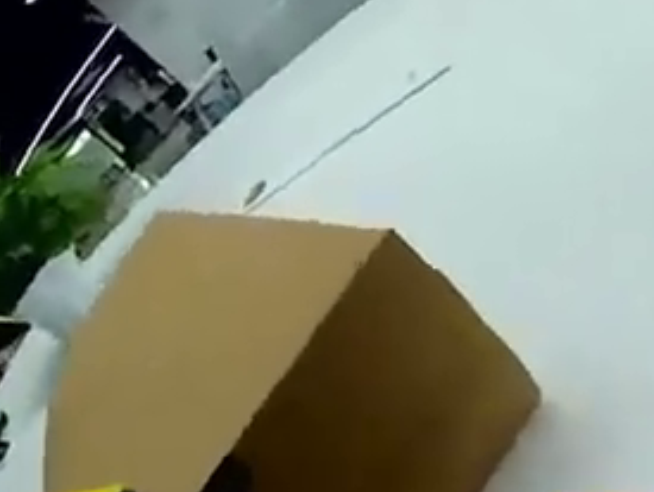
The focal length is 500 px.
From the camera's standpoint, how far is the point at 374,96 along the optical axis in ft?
1.626

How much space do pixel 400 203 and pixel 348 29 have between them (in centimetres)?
62.4

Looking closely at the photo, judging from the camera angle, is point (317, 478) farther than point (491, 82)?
No

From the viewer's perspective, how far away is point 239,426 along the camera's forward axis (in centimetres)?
10.7

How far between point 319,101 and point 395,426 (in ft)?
1.828

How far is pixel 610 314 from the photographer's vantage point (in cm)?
16.2

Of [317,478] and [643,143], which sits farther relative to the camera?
[643,143]

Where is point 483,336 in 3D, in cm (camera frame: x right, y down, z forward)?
(4.5, 2.6, 13.8)

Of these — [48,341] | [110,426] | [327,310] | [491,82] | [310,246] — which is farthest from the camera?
[48,341]

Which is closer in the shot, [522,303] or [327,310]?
[327,310]

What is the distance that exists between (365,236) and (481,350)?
50 mm

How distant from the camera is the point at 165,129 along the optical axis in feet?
17.524

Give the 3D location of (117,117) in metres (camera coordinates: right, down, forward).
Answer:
(-2.384, -1.502, 5.250)

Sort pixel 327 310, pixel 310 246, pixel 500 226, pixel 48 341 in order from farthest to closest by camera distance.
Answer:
pixel 48 341 → pixel 500 226 → pixel 310 246 → pixel 327 310

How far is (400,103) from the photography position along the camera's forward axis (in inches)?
17.37

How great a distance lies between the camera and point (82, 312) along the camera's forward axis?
76.6 centimetres

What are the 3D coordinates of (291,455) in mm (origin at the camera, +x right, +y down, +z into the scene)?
(-8, 50, 111)

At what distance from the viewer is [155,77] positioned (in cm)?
508.2

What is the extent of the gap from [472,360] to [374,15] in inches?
30.11

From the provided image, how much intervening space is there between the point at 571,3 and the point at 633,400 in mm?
331

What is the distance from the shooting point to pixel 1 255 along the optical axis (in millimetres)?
662

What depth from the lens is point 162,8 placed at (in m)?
4.617

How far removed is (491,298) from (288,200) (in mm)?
289
